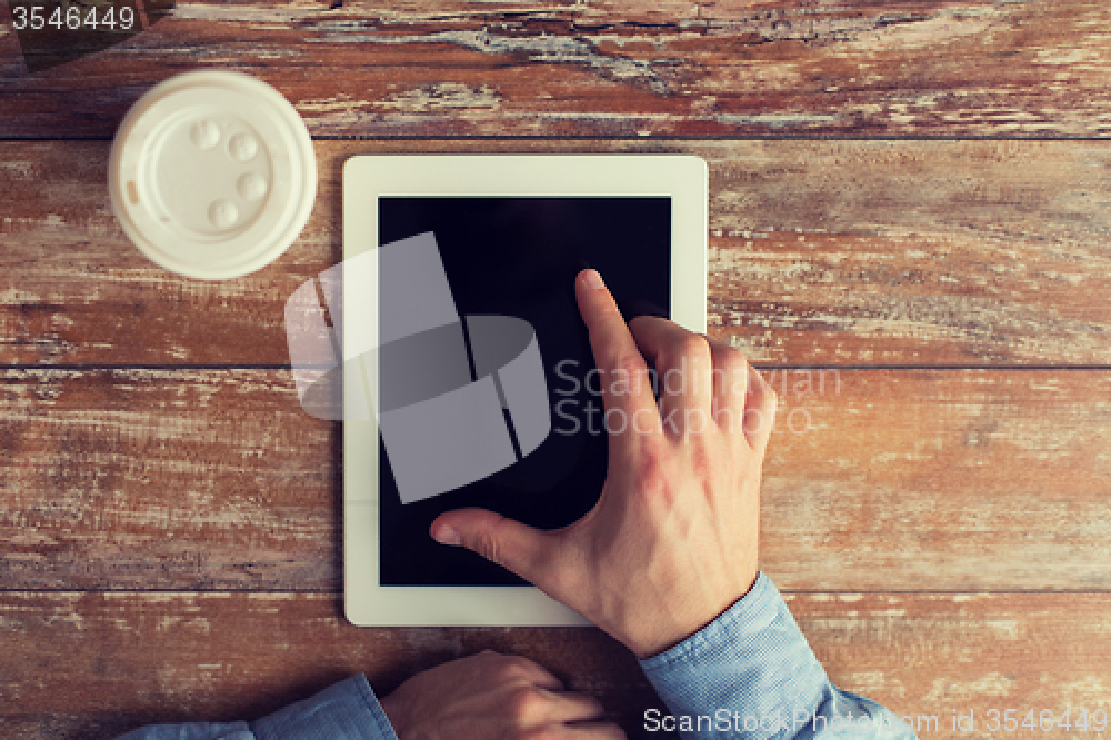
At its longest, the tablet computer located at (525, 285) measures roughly 25 cm.
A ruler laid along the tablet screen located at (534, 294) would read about 20 cm.
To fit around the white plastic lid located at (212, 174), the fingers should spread 9 cm.
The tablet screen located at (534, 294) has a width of 13 cm.
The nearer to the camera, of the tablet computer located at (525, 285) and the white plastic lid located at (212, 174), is the white plastic lid.
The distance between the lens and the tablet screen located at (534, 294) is 41 cm.
